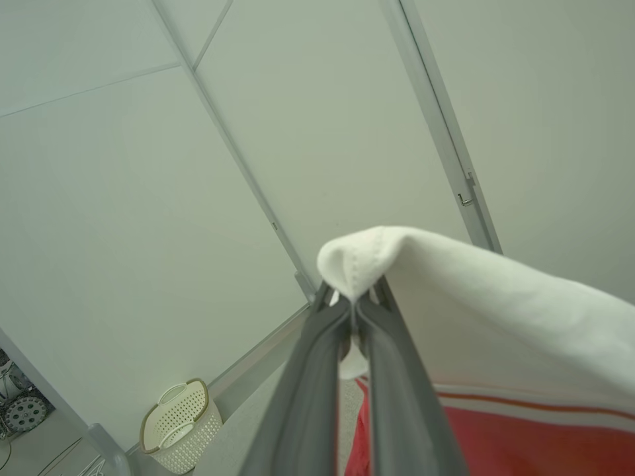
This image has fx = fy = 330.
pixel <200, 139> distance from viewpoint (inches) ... 43.7
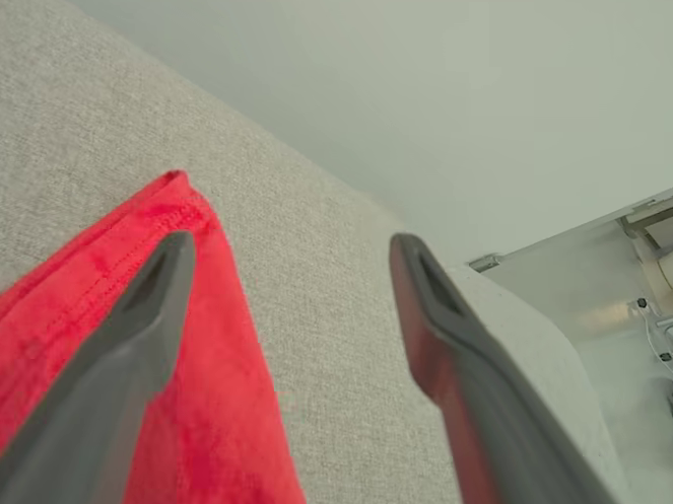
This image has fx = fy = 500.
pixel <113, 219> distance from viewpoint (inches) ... 6.8
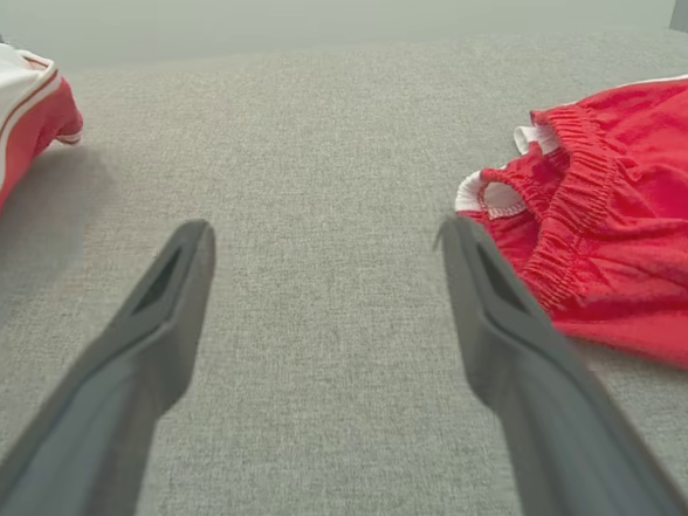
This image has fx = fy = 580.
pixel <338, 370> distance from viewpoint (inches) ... 9.1
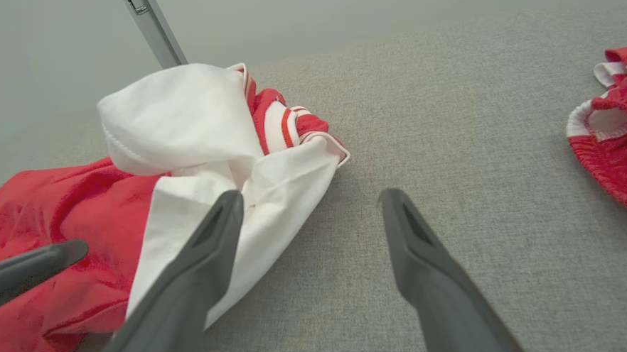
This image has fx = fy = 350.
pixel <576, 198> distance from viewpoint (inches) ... 6.9
